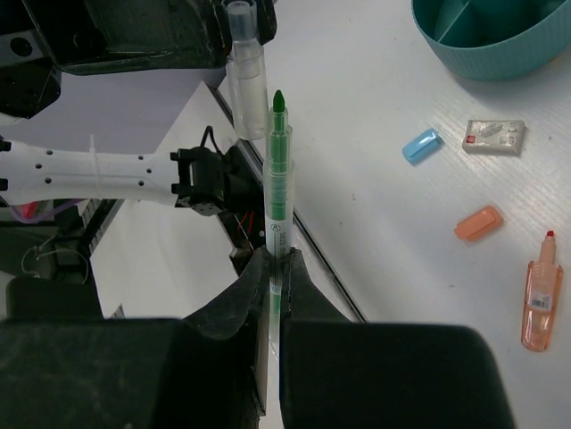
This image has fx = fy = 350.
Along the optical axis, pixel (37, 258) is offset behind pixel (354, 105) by 1.809 metres.
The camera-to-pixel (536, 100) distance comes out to 0.355 metres.
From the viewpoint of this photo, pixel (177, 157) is 0.470 metres away.
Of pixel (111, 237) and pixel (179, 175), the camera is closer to pixel (179, 175).
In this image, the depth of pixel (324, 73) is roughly 0.534 metres.
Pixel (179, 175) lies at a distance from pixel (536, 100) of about 0.422 metres.
